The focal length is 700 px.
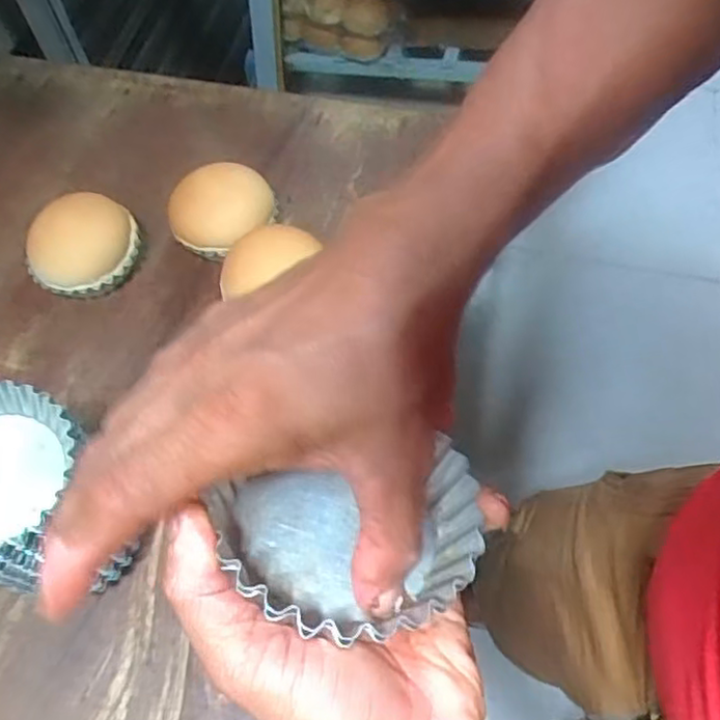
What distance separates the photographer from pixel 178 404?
0.711ft

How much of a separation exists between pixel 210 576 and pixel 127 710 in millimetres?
329

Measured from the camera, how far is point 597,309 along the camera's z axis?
1378mm

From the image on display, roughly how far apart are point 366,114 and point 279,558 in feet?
1.84

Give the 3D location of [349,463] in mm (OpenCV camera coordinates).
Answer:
(-4, 33, 226)

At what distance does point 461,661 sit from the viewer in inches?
9.91

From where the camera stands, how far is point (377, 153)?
0.71 meters

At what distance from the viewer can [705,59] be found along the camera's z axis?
286 mm

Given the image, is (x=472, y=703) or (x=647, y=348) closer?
(x=472, y=703)

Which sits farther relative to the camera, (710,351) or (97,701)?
(710,351)

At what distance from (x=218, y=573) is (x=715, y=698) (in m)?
0.23

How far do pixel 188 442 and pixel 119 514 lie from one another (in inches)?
1.10

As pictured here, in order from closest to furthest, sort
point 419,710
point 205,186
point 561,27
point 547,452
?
1. point 419,710
2. point 561,27
3. point 205,186
4. point 547,452

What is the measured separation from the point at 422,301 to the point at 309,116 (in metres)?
0.56

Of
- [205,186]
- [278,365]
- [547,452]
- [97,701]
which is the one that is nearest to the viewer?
[278,365]

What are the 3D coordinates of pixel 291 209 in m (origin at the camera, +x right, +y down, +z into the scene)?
(-0.067, -0.146, 0.673)

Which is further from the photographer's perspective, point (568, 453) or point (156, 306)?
point (568, 453)

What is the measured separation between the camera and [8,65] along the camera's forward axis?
76.4cm

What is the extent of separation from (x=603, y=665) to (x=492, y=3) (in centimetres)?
103.2

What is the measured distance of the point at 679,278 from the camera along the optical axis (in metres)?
1.42

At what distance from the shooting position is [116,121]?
0.73m

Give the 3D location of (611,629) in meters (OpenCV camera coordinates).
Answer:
(0.180, 0.193, 0.500)

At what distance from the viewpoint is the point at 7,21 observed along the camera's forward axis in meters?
0.80
